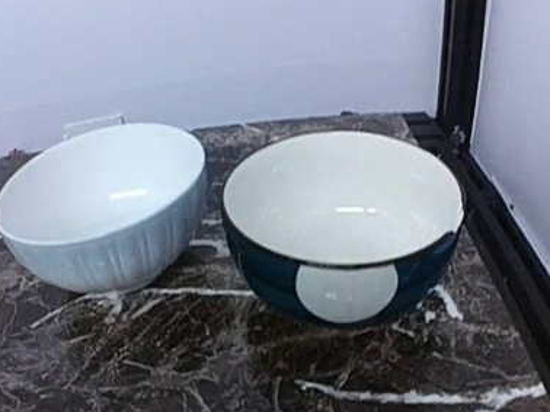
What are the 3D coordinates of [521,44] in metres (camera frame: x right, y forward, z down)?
(0.190, 0.343, -0.129)

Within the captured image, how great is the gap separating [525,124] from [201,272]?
0.874 ft

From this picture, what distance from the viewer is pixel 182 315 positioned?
25.6cm

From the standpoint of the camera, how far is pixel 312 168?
271 millimetres

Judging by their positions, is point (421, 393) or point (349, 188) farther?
point (349, 188)

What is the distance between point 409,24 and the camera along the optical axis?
432 mm

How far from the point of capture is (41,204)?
270 millimetres

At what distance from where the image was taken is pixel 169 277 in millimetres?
282

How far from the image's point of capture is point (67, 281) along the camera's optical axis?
0.229 metres

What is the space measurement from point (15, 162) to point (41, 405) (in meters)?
0.288

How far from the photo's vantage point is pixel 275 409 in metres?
0.206

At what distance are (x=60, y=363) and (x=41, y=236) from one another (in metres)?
0.072

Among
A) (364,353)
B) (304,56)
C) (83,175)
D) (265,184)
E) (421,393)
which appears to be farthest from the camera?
(304,56)

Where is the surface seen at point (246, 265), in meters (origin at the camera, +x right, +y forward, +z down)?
(-0.012, 0.216, 0.026)

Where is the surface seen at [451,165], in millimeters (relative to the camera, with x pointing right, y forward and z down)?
(144, 392, -35)

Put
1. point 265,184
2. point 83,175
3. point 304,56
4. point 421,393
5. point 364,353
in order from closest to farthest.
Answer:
point 421,393 → point 364,353 → point 265,184 → point 83,175 → point 304,56

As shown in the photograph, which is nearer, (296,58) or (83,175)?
(83,175)

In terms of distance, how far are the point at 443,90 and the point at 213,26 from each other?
0.740 feet

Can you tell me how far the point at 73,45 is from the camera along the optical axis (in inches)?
16.75

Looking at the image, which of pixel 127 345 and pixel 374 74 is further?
pixel 374 74

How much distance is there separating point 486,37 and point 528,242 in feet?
0.614

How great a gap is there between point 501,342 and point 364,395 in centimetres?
7.6

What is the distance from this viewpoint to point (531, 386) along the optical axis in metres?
0.200
